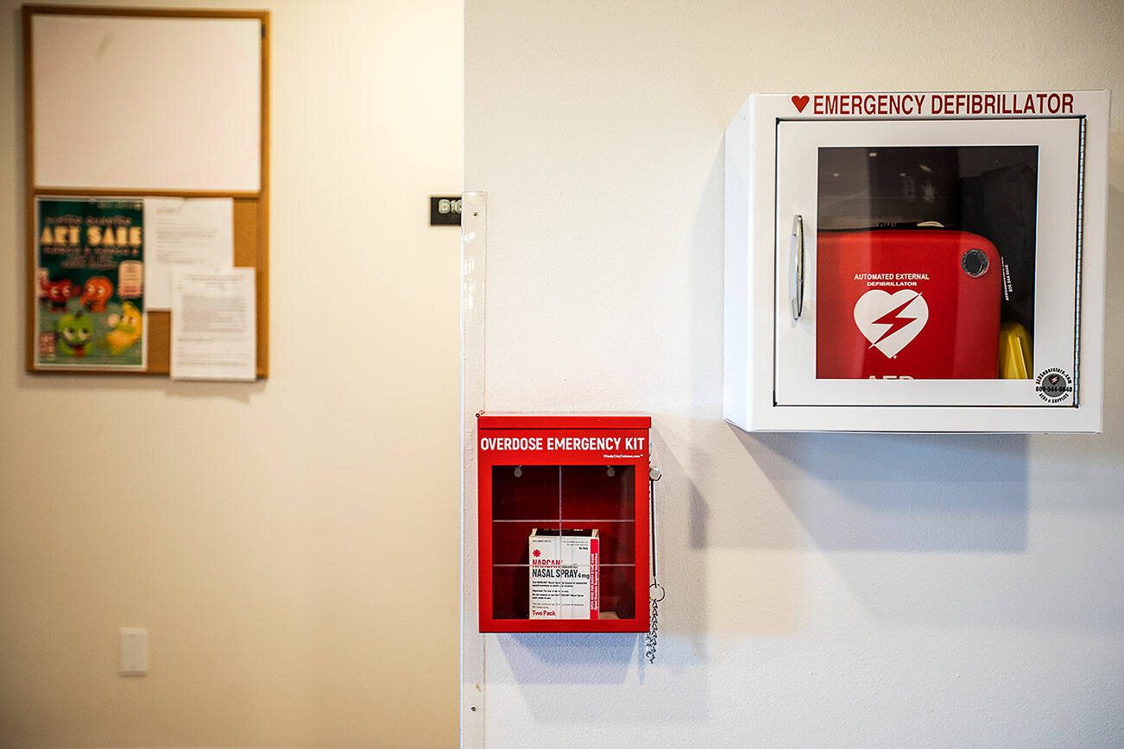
Is the cabinet glass pane @ (925, 261) located more distant from the camera compared to the metal chain @ (655, 581)? Answer yes or no. -> no
what's the gap in depth from the emergency defibrillator cabinet @ (916, 263) to the spot at pixel (606, 309)
(in centimetres) A rough figure will do. Digits only. -> 15
Could you estimate how far the spot at pixel (1032, 246) is from the camera (centimetres)? A rough figure will do. Digits only. -> 89
What's the camera's distance to the spot at pixel (765, 121) (centimetres)? A rough figure will do. Digits only. -> 88
Give me the depth of the spot at pixel (597, 179). (in centimetres) A rough figure will do. Digits only. -> 103
